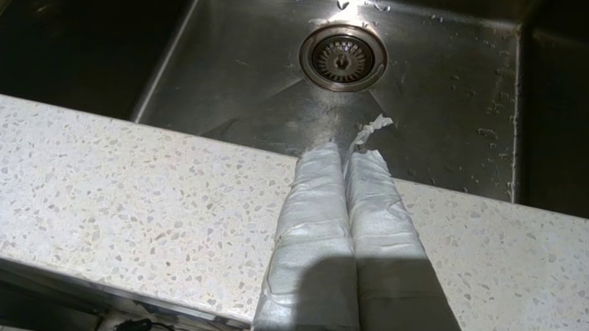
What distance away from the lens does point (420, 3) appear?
612mm

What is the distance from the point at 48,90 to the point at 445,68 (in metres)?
0.469

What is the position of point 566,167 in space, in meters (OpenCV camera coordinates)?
(0.263, 0.002, 0.395)

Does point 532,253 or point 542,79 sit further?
point 542,79

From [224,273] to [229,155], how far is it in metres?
0.073

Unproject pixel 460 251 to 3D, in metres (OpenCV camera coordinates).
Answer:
(0.089, 0.046, 0.220)

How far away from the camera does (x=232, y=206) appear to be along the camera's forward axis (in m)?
0.239

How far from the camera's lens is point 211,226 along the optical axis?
233 mm

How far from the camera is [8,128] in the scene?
264 mm

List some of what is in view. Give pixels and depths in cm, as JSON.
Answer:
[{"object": "sink", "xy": [272, 78], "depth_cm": 56.6}]

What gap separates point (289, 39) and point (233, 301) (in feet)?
1.517

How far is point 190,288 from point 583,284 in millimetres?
204

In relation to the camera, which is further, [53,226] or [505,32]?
[505,32]

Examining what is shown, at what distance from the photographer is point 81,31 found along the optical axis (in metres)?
0.418

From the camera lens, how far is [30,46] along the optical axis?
0.362m

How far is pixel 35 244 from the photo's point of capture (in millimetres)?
228

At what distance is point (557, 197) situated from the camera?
0.401 metres
